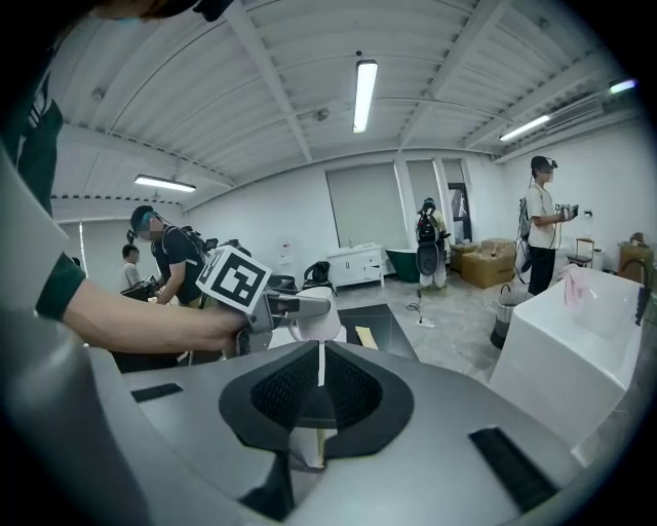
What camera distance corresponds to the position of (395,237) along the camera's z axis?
3.301 m

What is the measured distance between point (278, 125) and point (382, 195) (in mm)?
2446

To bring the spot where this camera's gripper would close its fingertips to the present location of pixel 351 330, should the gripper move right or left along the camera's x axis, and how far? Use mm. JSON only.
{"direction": "right", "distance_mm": 102}

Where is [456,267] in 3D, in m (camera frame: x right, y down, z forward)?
(2.675, 0.086, 2.627)

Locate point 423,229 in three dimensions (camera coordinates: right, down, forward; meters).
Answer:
(1.419, -0.491, 2.008)

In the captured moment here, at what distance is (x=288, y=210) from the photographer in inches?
127.99

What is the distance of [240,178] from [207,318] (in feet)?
12.944

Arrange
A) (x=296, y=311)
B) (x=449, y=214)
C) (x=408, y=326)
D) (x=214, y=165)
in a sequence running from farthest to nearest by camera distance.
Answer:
(x=449, y=214) > (x=214, y=165) > (x=408, y=326) > (x=296, y=311)

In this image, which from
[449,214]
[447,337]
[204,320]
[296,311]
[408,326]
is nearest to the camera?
[204,320]

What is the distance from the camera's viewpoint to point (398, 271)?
2.844 metres

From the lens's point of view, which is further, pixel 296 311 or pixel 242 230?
pixel 242 230

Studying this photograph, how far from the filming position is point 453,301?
174.1 cm

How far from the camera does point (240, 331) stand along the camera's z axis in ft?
0.632

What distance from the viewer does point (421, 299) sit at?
6.701ft

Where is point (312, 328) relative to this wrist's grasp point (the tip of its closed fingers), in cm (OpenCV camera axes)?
(-1.7, 6.8, 17.0)

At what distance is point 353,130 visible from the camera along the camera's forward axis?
72.41 inches

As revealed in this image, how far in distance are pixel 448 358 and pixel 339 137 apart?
3.526 m

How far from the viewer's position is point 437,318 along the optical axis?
4.950ft

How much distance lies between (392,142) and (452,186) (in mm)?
1913

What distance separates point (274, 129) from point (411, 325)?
328.3cm

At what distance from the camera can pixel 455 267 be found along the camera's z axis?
2.672m

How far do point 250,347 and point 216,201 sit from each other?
4.477 m

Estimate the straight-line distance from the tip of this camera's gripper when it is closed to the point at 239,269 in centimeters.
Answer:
13.0

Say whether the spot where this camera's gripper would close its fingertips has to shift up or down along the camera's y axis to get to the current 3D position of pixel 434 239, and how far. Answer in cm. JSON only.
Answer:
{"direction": "up", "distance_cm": 39.1}

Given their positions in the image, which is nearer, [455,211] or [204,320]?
[204,320]

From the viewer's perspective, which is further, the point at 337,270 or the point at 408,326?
the point at 337,270

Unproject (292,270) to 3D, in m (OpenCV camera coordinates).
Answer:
(-0.710, 0.154, 3.229)
